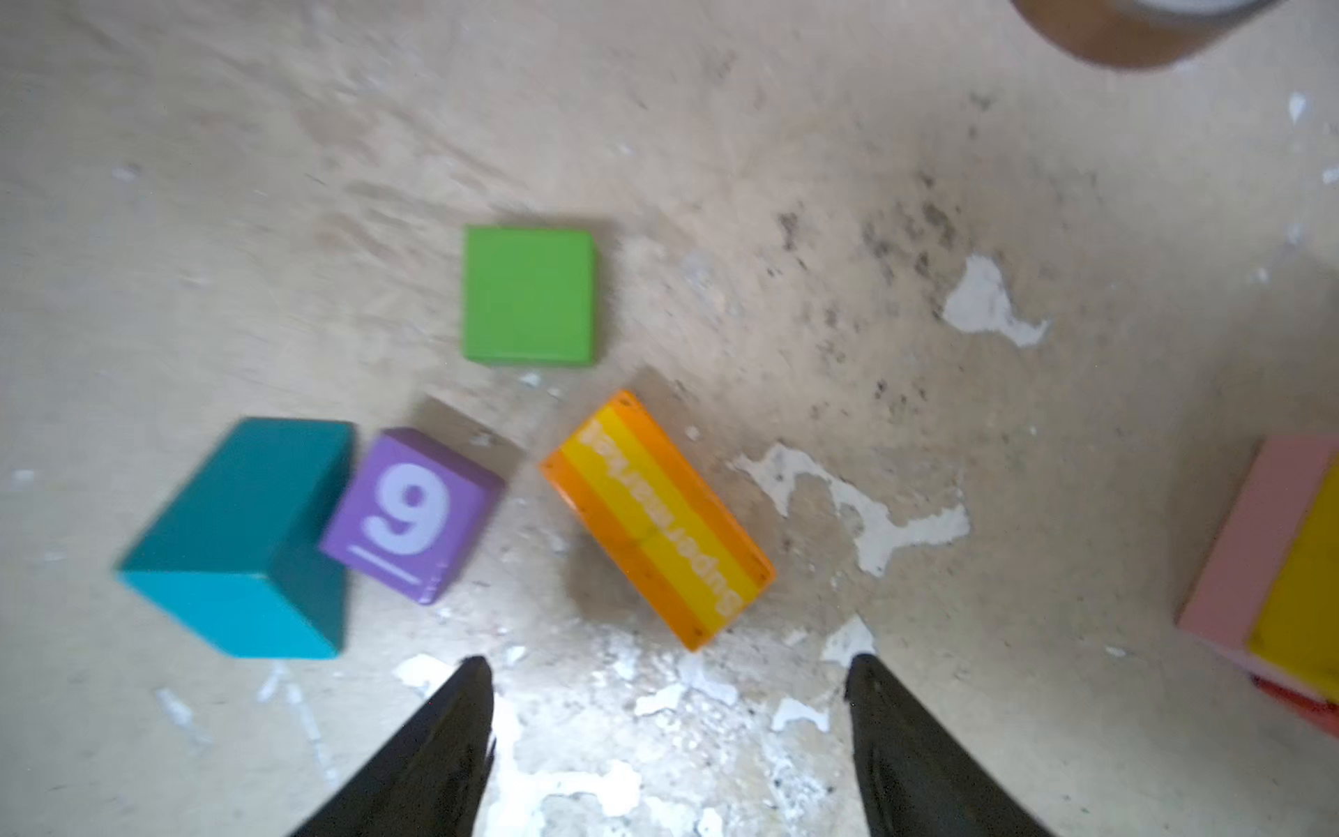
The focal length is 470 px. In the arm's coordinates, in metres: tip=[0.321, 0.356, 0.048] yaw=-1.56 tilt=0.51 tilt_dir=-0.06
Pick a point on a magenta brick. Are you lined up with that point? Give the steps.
Magenta brick: at (420, 498)
Spot straight below the gripper: (658, 620)
Error right in the picture: about -0.056 m
Error up in the picture: about 0.034 m
Picture right, in the arm's axes = (cos(yaw), sin(yaw)) = (cos(-1.56), sin(-1.56)) = (0.011, -1.000)
Picture up, in the arm's axes = (-sin(yaw), cos(yaw)) = (1.000, 0.011)
Move = error right * picture right + error up * picture up = -0.056 * (0.011, -1.000) + 0.034 * (1.000, 0.011) = (0.033, 0.056) m
Target = tip + move = (0.321, 0.356) + (0.033, 0.056) = (0.354, 0.412) m
Distance to move = sqrt(0.033^2 + 0.056^2) = 0.065 m
Lined up (within 0.02 m)? 0.065 >= 0.02, so no
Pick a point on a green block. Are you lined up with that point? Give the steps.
Green block: at (527, 268)
Spot straight below the gripper: (658, 620)
Error right in the picture: about -0.031 m
Error up in the picture: about 0.084 m
Picture right, in the arm's axes = (cos(yaw), sin(yaw)) = (cos(-1.56), sin(-1.56)) = (0.011, -1.000)
Picture up, in the arm's axes = (-sin(yaw), cos(yaw)) = (1.000, 0.011)
Move = error right * picture right + error up * picture up = -0.031 * (0.011, -1.000) + 0.084 * (1.000, 0.011) = (0.084, 0.032) m
Target = tip + move = (0.321, 0.356) + (0.084, 0.032) = (0.405, 0.388) m
Distance to move = sqrt(0.084^2 + 0.032^2) = 0.090 m
Lined up (within 0.02 m)? 0.090 >= 0.02, so no
